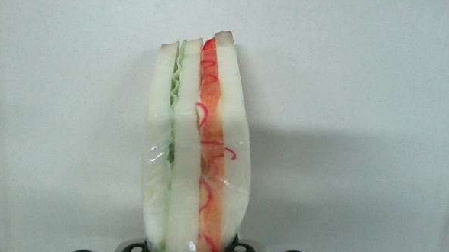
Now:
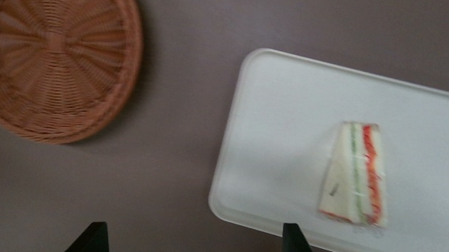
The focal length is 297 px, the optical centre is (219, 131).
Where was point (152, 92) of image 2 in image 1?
out of view
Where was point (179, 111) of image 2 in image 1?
out of view
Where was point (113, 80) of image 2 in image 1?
out of view
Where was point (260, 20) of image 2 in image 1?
out of view
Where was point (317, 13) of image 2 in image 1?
out of view
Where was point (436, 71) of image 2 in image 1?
out of view
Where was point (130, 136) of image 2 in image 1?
out of view
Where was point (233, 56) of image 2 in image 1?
out of view
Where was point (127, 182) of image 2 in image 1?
out of view
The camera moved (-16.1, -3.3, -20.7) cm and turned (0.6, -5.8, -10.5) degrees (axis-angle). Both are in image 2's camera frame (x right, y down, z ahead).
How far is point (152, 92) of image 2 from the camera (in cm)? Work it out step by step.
In image 1: out of view, so can't triangulate
Estimated depth ≈ 45.0 cm
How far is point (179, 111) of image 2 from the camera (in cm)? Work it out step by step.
In image 1: out of view, so can't triangulate
Estimated depth ≈ 45.0 cm
